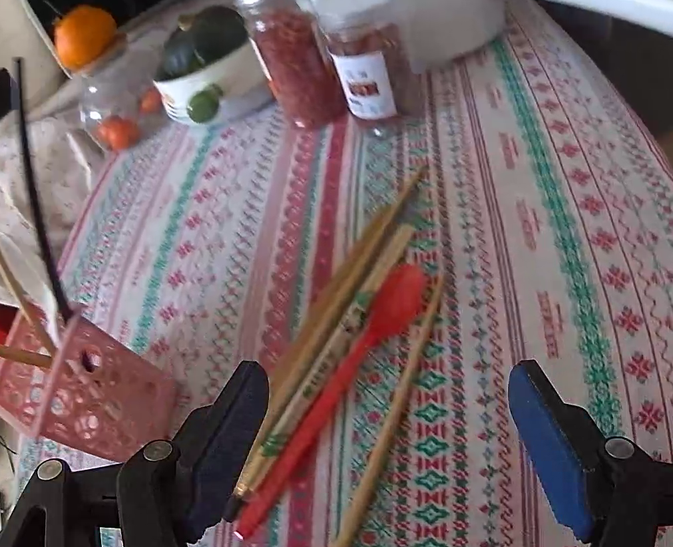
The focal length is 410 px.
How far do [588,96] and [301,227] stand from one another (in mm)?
269

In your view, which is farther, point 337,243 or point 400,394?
point 337,243

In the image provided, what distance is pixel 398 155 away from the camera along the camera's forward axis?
1.011 feet

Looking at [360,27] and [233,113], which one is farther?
[233,113]

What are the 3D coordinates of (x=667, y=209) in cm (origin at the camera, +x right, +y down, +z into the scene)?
(22.0, -4.2, 20.5)

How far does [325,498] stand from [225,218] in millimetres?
230

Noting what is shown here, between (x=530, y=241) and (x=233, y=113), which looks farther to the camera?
(x=233, y=113)

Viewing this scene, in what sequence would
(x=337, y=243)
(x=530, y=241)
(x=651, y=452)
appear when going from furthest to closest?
1. (x=337, y=243)
2. (x=530, y=241)
3. (x=651, y=452)

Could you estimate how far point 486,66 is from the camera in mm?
338

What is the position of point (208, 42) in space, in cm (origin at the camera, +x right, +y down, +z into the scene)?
(-13.7, -22.9, 35.3)

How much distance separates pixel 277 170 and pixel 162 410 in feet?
0.698

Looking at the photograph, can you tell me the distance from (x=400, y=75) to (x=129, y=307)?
0.939ft

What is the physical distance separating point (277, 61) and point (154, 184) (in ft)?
0.619

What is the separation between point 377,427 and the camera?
0.205m

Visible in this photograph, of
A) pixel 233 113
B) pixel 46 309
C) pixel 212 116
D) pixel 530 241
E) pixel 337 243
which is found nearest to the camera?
pixel 46 309

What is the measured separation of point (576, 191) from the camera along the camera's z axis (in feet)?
0.784

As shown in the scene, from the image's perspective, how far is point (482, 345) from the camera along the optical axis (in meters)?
0.210

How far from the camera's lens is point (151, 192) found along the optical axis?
387 millimetres

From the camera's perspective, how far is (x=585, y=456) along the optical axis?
66 millimetres

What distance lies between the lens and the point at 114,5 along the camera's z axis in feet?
1.401

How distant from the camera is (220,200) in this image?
34.4cm

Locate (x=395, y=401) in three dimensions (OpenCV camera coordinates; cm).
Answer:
(3.0, 6.8, 20.7)

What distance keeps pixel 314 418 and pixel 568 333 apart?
0.146m
